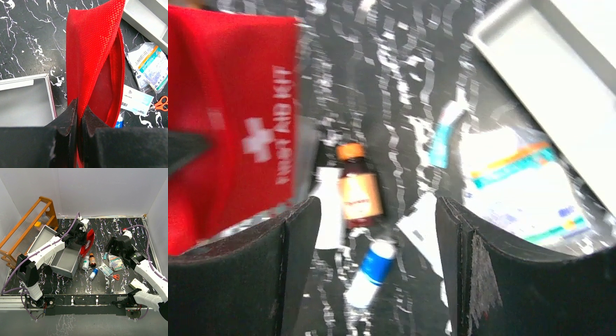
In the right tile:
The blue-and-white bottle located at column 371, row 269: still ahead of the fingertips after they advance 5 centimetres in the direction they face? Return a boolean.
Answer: false
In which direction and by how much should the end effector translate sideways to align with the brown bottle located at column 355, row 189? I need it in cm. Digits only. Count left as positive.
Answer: 3.2
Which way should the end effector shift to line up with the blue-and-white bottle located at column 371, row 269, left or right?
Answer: left
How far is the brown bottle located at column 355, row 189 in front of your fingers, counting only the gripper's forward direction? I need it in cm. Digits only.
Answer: 10.4
